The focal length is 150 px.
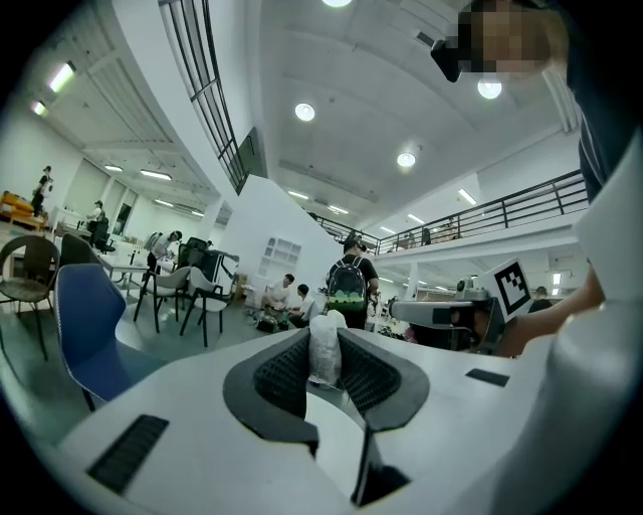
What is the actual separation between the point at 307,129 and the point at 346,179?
10.667 ft

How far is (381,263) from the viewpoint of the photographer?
22.633 feet

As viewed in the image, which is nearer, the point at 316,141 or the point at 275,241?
the point at 275,241

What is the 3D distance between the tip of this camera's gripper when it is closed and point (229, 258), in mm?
3727

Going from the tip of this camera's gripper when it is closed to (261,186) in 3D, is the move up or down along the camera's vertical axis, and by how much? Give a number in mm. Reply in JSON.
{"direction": "up", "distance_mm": 2432}

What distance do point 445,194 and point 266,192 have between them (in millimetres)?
7601

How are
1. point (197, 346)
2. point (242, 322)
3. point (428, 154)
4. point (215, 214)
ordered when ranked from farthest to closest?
point (428, 154) → point (215, 214) → point (242, 322) → point (197, 346)

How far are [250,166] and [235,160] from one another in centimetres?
374.4

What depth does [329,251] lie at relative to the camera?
16.760 feet

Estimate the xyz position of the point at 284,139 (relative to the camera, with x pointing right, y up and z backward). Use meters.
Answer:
(-1.632, 5.112, -5.662)

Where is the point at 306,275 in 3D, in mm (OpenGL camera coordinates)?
(-469, -633, -4727)

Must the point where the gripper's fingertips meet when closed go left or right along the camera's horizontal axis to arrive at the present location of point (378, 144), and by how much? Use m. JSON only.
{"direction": "right", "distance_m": 2.142}

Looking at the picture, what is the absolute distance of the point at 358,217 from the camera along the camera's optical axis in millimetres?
10757

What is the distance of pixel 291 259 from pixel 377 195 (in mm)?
6356

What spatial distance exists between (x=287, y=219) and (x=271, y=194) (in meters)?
1.09

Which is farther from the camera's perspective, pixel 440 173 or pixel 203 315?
pixel 440 173

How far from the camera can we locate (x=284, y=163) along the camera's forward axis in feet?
24.04

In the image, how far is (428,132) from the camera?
356.8 centimetres

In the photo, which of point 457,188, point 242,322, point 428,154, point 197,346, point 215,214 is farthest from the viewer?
point 457,188

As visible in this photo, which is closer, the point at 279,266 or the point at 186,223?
the point at 279,266

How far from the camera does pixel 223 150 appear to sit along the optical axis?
2911 mm

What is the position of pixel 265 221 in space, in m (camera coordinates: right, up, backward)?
(-1.798, 1.067, -4.648)

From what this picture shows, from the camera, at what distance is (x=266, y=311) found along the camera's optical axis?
374.3 centimetres

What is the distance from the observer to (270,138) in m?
5.02

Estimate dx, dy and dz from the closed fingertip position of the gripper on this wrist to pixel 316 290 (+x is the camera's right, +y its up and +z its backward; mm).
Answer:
(-163, -1071, -4654)

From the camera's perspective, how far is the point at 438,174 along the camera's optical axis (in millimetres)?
4533

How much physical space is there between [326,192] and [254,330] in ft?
27.95
